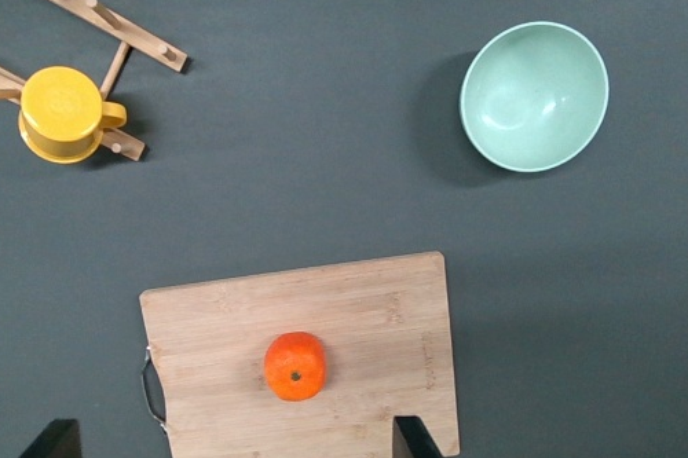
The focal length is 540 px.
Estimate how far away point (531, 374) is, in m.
0.598
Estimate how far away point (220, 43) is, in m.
0.540
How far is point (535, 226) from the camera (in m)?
0.566
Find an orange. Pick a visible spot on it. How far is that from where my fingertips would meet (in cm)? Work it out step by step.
Where the fingertips would meet: pixel (239, 452), depth ≈ 16.4 cm
Orange: pixel (293, 365), depth ≈ 53.4 cm
Forward = object depth - fingertip depth = 53.4 - 16.4 = 37.0 cm
Right of the fingertips ≈ 3.2 cm
Down from the fingertips ≈ 5.2 cm
Distance = √(forward² + right² + down²) = √(37.0² + 3.2² + 5.2²) = 37.5 cm
